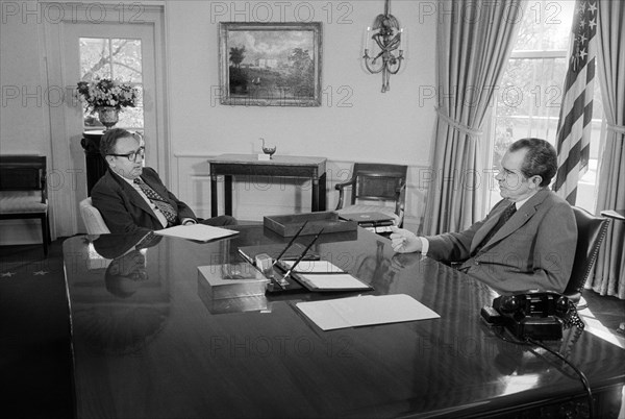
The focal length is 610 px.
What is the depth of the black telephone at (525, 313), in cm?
173.1
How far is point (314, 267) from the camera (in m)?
2.361
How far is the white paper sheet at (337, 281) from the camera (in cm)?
216.2
